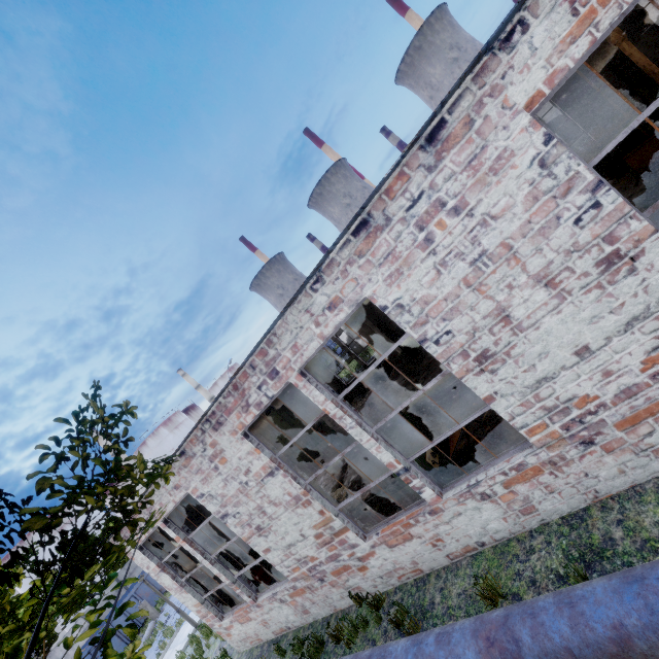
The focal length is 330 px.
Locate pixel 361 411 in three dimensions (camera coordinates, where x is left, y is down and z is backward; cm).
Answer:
(-167, 423, -1702)

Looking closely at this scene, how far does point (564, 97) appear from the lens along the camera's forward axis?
40.2ft

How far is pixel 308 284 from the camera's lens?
4684 mm

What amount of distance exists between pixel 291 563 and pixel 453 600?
354 cm

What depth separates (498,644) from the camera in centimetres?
305

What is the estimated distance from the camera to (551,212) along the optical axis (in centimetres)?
352

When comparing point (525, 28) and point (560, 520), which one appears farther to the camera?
point (560, 520)

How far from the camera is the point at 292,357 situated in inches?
206

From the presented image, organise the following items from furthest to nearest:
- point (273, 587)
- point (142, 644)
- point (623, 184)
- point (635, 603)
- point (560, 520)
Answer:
point (142, 644)
point (623, 184)
point (273, 587)
point (560, 520)
point (635, 603)

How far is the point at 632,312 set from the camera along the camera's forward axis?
3625 mm

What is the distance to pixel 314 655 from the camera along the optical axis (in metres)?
6.40

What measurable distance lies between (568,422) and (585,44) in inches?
161

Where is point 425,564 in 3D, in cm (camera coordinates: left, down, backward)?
(-175, 429, -600)

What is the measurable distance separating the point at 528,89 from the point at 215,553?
34.7 feet

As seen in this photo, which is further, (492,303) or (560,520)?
(560,520)

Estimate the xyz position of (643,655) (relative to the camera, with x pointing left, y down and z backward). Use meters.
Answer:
(-2.29, 2.38, -2.41)

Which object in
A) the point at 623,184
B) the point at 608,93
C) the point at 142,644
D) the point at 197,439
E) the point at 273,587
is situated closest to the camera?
the point at 197,439

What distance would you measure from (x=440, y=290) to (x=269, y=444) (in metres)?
4.42

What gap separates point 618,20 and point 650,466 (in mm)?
4899

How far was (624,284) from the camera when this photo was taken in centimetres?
355

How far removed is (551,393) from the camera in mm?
4211

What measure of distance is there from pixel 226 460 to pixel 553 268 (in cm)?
640

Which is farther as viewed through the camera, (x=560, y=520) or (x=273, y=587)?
(x=273, y=587)
